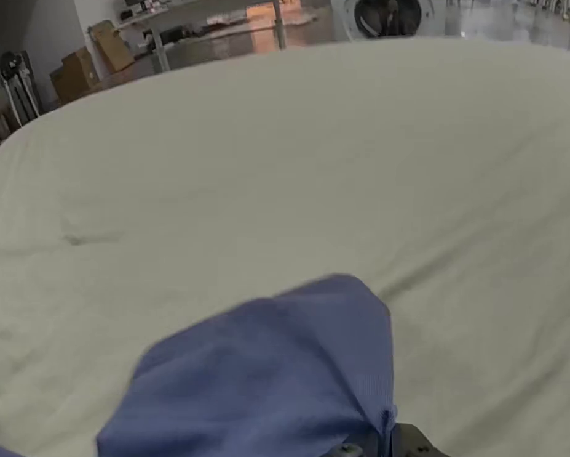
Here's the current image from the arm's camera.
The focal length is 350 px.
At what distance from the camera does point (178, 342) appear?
Roughly 8.5 inches
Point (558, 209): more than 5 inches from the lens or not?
Yep
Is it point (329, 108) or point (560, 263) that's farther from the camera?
Point (329, 108)
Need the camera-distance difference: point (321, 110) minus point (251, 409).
Roughly 11.5 inches
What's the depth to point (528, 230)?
Roughly 8.4 inches
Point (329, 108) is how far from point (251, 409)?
Roughly 14.8 inches
